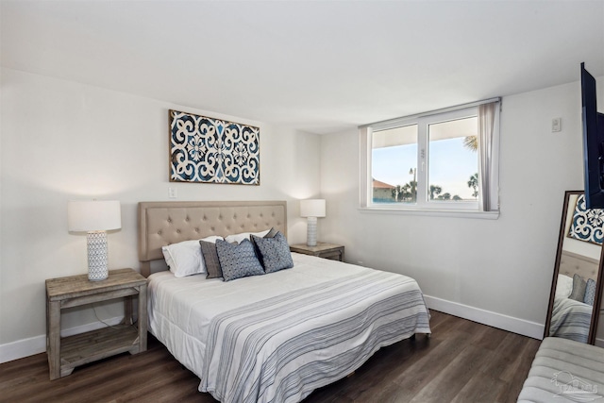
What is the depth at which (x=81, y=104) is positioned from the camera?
8.93 feet

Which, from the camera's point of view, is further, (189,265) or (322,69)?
(189,265)

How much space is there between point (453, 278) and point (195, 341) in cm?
276

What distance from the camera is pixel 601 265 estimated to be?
2.36 metres

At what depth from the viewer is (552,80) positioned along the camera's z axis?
103 inches

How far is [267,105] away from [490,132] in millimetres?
2314

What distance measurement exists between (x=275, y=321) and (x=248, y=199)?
2.26m

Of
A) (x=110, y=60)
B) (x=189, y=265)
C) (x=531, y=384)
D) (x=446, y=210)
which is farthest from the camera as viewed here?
(x=446, y=210)

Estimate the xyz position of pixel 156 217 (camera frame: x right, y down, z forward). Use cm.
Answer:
(-147, 16, 308)

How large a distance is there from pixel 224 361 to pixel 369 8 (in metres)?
2.16

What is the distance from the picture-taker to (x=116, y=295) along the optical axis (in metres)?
2.47

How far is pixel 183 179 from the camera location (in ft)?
11.0

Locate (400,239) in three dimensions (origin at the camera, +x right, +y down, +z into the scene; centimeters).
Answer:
(125, 48, 386)

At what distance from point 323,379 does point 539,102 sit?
303 centimetres

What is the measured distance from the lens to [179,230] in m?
3.25

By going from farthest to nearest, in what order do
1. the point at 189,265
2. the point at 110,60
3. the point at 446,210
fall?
the point at 446,210 → the point at 189,265 → the point at 110,60

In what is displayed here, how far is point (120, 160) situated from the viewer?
296cm

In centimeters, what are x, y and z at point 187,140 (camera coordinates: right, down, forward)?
(-126, -67, 334)

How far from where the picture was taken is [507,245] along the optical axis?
3.02 metres

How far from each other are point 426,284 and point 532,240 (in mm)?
1216

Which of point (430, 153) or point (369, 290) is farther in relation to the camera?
point (430, 153)

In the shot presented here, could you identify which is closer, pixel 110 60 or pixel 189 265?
pixel 110 60

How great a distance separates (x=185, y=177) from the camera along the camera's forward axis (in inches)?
132
